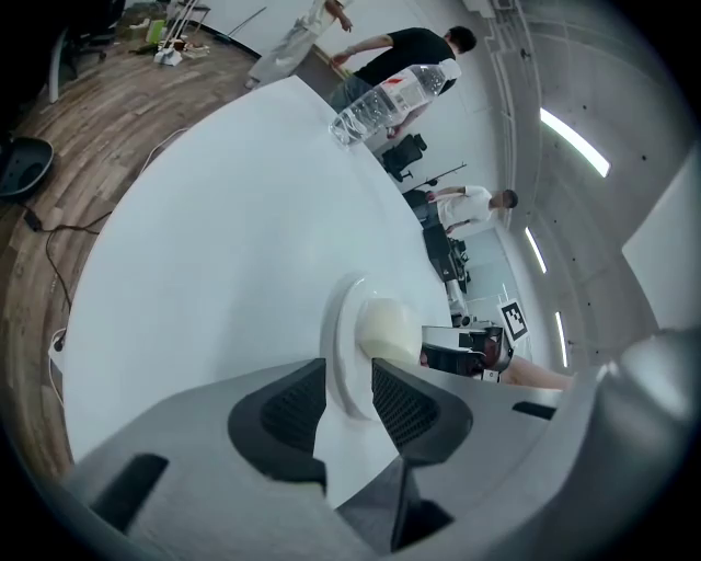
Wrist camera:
Query: How far does the camera sit from the spot at pixel 330,361?
Result: 4.6 in.
Query: Is it the spot at pixel 485,172 or the spot at pixel 273,259 that's closer to the camera?
Result: The spot at pixel 273,259.
Query: Give the depth of the spot at pixel 484,288 relative to the camera.
Result: 156.2 in.
Query: What's the distance from my viewpoint to the spot at pixel 369,373?
Result: 5.7 in.
Query: From this vantage point, how far off is the spot at pixel 381,173?
Result: 14.5 in.
Query: Compute the norm of the vector from the spot at pixel 330,361 to the spot at pixel 381,173.
Result: 16.7 in.
Query: From the camera, how far is the spot at pixel 311,313?
Result: 4.5 in.
